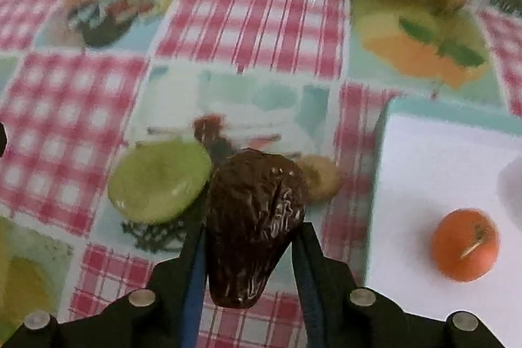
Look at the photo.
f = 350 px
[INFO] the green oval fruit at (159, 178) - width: 50 mm.
